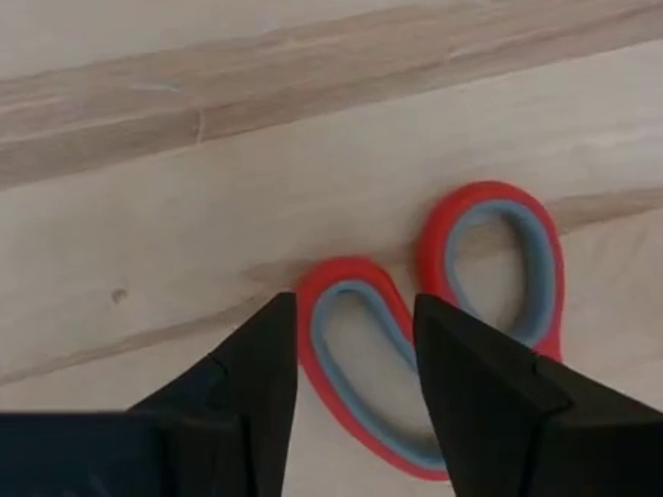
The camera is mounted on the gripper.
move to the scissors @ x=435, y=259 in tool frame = right 1.0 inches, up 0.0 inches, forward 1.0 inches
